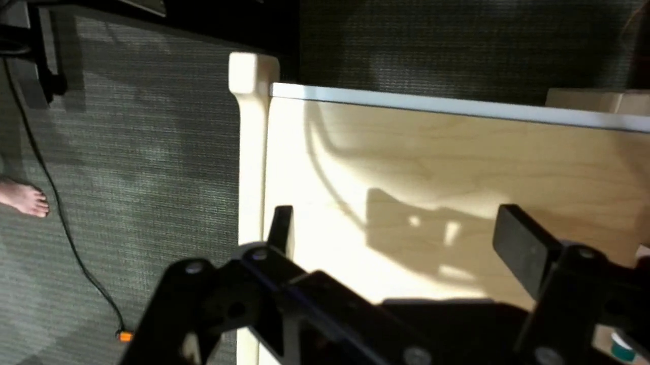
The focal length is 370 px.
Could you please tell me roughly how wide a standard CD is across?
About 12 centimetres
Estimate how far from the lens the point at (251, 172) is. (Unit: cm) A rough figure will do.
27
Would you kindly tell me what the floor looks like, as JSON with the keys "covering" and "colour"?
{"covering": "carpet", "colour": "grey"}
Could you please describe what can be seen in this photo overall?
Black gripper fingers reach in from the bottom of the view, over a pale wood-look panel with a cream post along its left side. Shadows fall across the panel, and grey carpet lies beyond it. At the left, a dark cord with an orange end runs along the floor near a person's bare foot.
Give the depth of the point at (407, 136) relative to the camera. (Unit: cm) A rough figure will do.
24
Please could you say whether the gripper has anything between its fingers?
No, the gripper does not appear to be holding anything.
